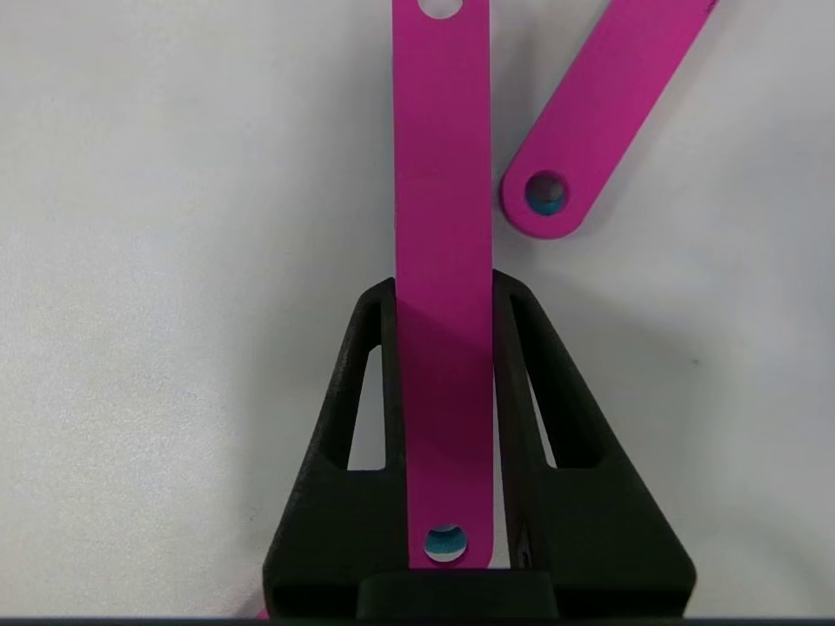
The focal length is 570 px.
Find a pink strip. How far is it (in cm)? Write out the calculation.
Location: (647, 29)
Endpoints: (561, 80), (639, 128)
Apparent size = √((639 − 561)² + (128 − 80)²) = 92 px
Actual size ≈ 2.0 cm
Distance from the camera = focal length × actual size / apparent size = 570 × 2.0 / 92 = 12.4 cm
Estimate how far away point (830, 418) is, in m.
0.138
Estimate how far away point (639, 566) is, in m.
0.070
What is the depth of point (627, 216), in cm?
13.5
